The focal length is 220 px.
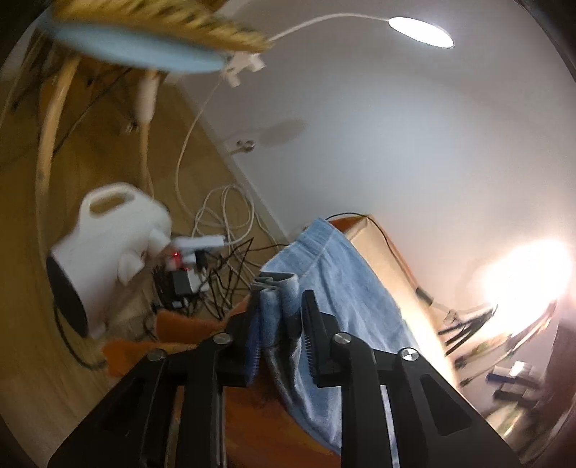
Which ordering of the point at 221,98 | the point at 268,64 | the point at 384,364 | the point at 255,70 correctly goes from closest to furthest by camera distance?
the point at 384,364, the point at 255,70, the point at 268,64, the point at 221,98

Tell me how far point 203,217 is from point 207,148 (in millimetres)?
401

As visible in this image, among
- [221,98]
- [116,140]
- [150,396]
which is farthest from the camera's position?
[221,98]

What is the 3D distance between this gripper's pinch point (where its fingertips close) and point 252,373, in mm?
66

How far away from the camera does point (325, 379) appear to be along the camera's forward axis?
0.203ft

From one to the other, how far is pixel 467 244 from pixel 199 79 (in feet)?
4.673

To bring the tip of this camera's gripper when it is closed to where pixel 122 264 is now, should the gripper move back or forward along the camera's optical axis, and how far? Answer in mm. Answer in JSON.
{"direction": "forward", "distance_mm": 67}

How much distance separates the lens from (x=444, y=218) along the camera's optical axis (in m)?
0.552

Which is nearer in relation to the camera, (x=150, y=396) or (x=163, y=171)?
(x=150, y=396)

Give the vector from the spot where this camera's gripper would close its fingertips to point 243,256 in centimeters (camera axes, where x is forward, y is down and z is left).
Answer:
(54.9, 1.2, 12.5)

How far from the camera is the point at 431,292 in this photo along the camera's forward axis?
61.3 cm

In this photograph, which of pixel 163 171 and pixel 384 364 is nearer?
pixel 384 364

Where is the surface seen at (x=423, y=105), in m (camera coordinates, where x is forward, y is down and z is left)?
(0.491, -0.430, -0.443)

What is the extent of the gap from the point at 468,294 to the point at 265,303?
795 mm

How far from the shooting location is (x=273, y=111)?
0.752 metres

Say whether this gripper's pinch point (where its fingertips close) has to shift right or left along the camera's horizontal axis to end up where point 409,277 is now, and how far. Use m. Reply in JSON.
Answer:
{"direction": "right", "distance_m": 0.350}

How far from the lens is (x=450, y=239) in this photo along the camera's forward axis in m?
0.551

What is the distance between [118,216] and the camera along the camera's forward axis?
20.7 cm

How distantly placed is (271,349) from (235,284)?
509mm

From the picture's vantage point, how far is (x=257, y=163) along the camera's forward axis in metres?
0.842

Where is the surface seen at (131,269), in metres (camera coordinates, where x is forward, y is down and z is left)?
(0.205, 0.032, 0.173)

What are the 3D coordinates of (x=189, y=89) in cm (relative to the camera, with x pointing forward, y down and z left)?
(93.9, -85.6, 53.6)

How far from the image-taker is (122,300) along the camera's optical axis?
0.922 ft

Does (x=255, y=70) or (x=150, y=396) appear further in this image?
(x=255, y=70)

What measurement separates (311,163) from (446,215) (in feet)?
1.612

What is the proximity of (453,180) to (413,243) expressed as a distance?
0.809ft

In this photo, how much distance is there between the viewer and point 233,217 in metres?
0.755
